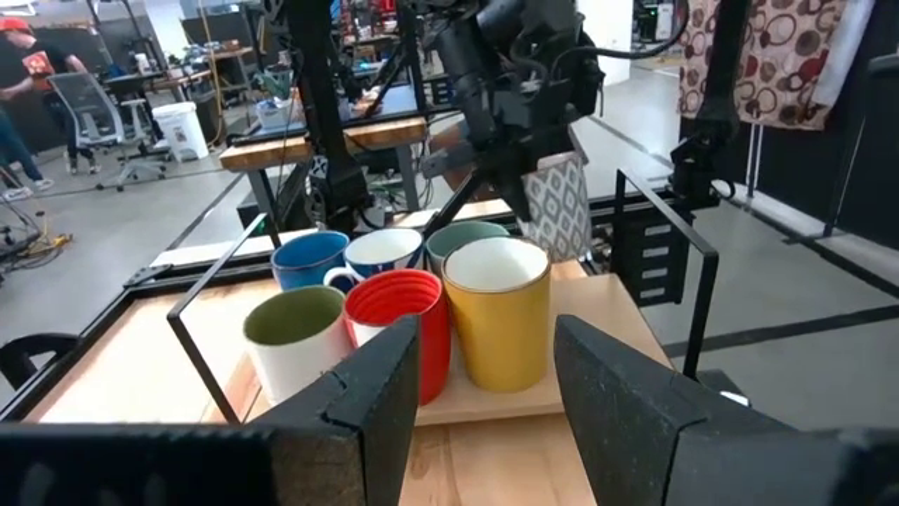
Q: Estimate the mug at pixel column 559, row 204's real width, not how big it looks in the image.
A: Roughly 63 millimetres.
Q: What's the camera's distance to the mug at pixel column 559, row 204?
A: Roughly 471 millimetres.
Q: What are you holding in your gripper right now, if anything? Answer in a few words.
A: Nothing, the gripper is open.
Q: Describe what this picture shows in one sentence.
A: Several colourful mugs and cups are grouped on a wooden surface in front of your dark gripper, with a black robot arm, workbenches, an office chair and people in a workshop behind them.
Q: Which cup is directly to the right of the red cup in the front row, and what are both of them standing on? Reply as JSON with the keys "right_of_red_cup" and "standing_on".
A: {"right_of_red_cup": "yellow cup", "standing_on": "light wooden board"}
